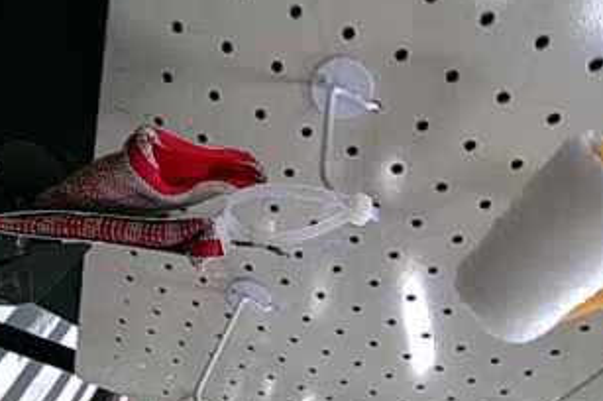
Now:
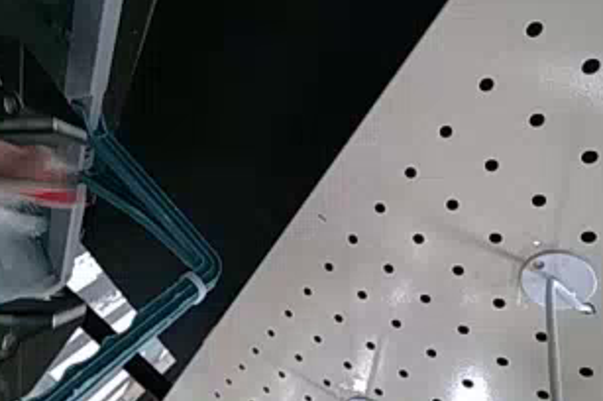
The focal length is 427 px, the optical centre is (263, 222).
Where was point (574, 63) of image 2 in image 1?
out of view
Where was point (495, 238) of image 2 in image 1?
[277, 67]
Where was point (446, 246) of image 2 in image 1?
[240, 93]
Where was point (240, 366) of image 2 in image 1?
[124, 301]
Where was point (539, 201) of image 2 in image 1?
[296, 13]
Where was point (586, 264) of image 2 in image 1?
[355, 61]
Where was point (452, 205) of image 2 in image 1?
[227, 47]
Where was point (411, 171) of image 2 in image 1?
[177, 26]
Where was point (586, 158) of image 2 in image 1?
out of view
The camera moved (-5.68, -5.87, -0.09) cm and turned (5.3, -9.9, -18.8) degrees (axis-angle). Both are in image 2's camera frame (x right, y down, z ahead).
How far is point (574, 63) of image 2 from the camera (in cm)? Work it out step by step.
Same point in image 1: out of view, so can't triangulate
Depth ≈ 18.8 cm
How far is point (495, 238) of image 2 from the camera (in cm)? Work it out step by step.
Same point in image 1: (277, 67)
Lens distortion: small
Corrected for the turn = (277, 67) rotated by (-5.3, 9.9, 18.8) degrees = (393, 131)
Shift in y = 131 - 238 = -107 px
Pixels from centre = 131 - 222 = -91 px
Depth = (focal length * move down - pixels from centre * move ahead) / shift = (427 * (-5.87) - (-91) * (-0.09)) / (-107) = (-2506.49 - 8.19) / (-107) = -2514.68 / (-107) = 23.5 cm
